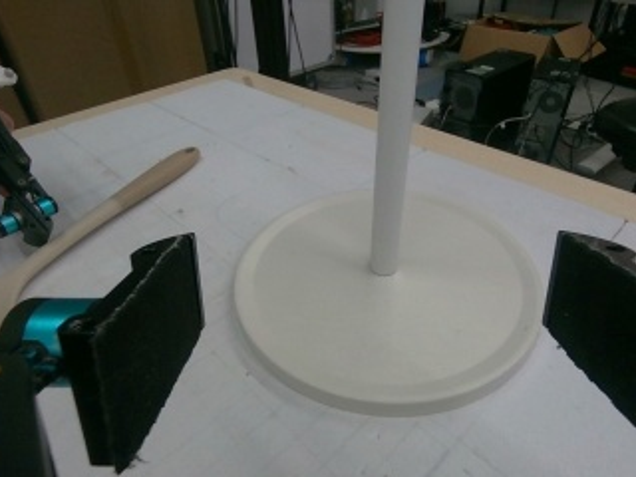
distance from camera to the spoon at (112, 209)	384 mm
camera-to-spot at (523, 338) distance	243 mm
depth to the spot at (456, 94)	1646 mm
camera-to-spot at (318, 78) distance	2778 mm
lens-to-spot at (96, 436) distance	64 mm
the spot at (491, 370) or the spot at (565, 54) in front	the spot at (491, 370)
